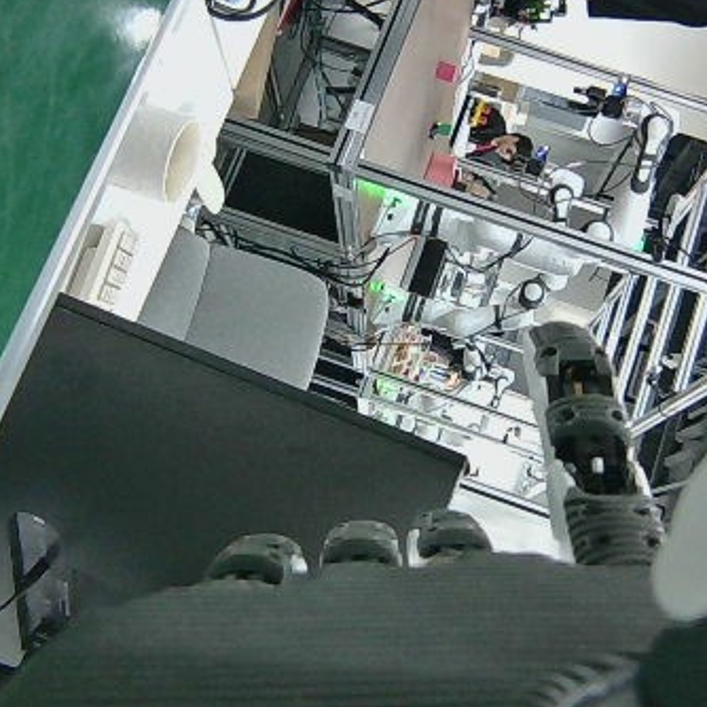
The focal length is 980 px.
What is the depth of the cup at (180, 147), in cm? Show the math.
Real span ≈ 7.9 cm
Edge pixels: (163, 200), (190, 118)
Span in pixels = sqrt((190 - 163)^2 + (200 - 118)^2) = 86 px
Distance = focal length * real span / span in pixels = 980 * 7.9 / 86 = 90.0 cm
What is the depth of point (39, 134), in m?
0.229
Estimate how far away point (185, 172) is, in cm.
92.6
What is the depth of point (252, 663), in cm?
8.4
